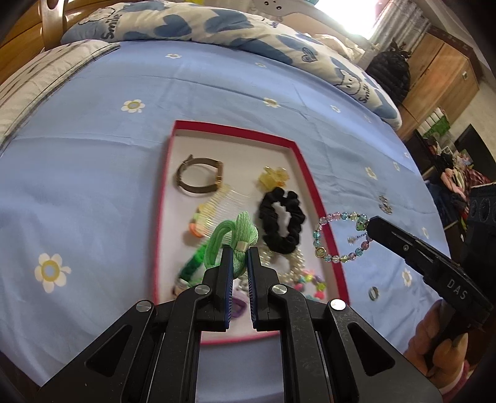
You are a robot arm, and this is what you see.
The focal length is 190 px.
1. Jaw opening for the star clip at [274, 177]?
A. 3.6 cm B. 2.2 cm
A
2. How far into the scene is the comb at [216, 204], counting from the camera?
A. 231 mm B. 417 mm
A
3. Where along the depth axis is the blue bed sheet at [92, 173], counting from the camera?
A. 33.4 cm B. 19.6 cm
B
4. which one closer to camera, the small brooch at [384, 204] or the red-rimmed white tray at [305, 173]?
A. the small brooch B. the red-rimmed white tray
B
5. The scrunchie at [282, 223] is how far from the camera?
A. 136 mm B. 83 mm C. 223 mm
C
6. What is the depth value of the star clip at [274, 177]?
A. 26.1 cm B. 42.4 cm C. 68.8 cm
A
